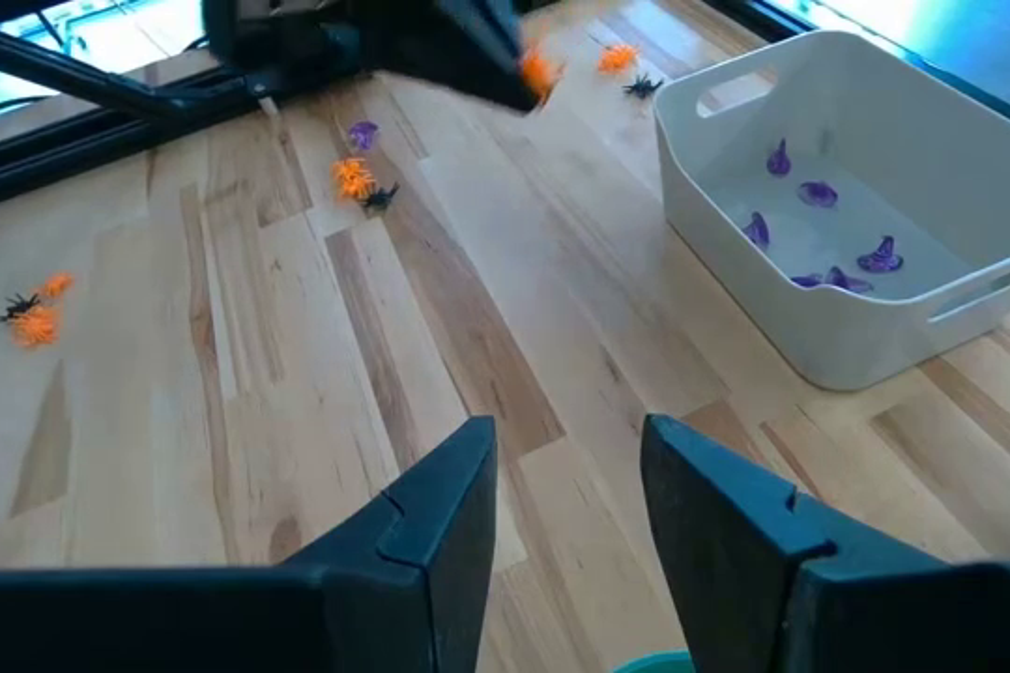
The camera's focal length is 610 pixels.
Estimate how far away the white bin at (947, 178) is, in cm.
33.6
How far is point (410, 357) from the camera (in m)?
0.367
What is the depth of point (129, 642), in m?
0.036
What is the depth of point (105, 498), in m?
0.338
